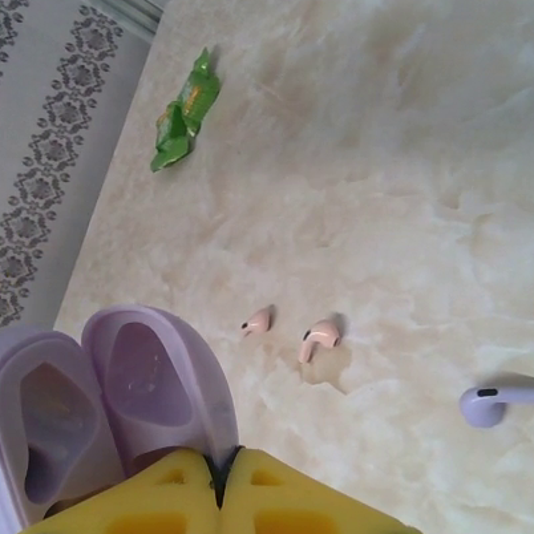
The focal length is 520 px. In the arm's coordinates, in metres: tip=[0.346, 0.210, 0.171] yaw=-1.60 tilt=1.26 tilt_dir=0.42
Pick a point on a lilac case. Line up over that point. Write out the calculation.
Lilac case: pixel (61, 424)
Spot straight below the gripper: (222, 480)
Offset right in the image ≈ -0.010 m
Offset up in the image ≈ 0.008 m
Image right, in the arm's axes = (cos(yaw), sin(yaw)) = (cos(-1.60), sin(-1.60)) = (-0.029, -1.000)
Image up, in the arm's axes = (-sin(yaw), cos(yaw)) = (1.000, -0.029)
Move = offset right × image right + offset up × image up = -0.010 × (-0.029, -1.000) + 0.008 × (1.000, -0.029) = (0.008, 0.010) m
New position = tip + move = (0.346, 0.210) + (0.008, 0.010) = (0.354, 0.220) m
Distance to move = √(0.008² + 0.010²) = 0.013 m
Lined up to begin with (within 0.02 m)? 0.013 < 0.02, so yes
